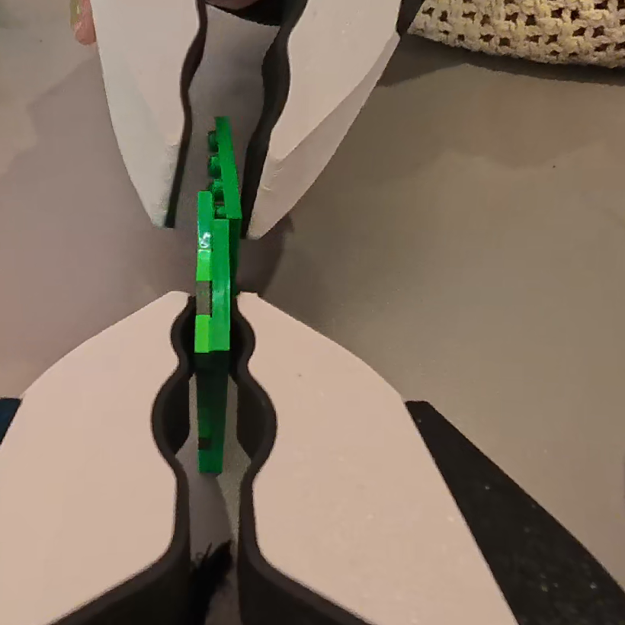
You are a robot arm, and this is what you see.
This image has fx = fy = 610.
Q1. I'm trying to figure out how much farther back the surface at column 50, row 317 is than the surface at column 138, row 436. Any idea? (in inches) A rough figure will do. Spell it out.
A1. four inches

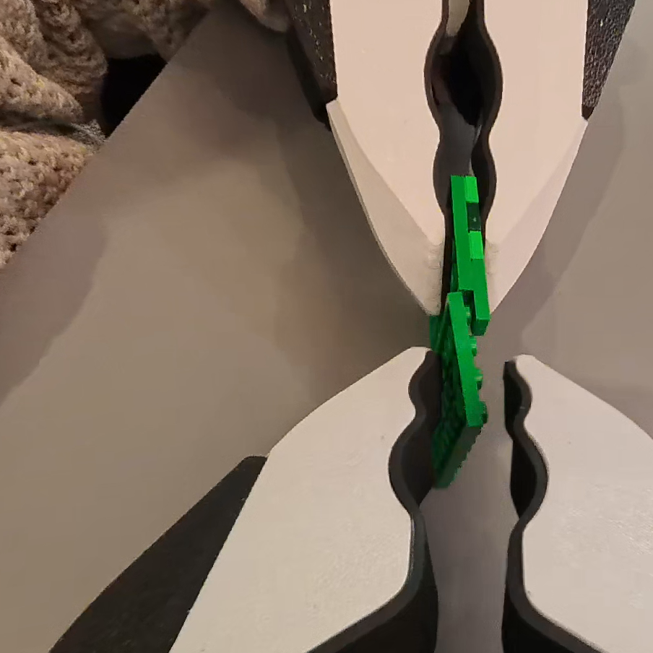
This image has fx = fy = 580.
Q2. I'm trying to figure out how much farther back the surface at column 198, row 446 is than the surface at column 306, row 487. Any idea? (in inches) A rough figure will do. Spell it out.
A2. four inches

